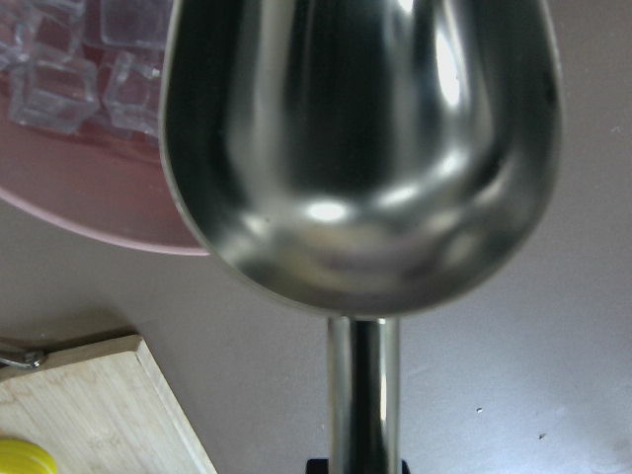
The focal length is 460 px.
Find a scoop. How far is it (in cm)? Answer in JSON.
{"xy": [360, 148], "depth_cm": 13.5}
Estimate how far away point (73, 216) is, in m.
0.148
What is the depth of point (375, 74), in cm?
13.7
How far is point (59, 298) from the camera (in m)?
0.273
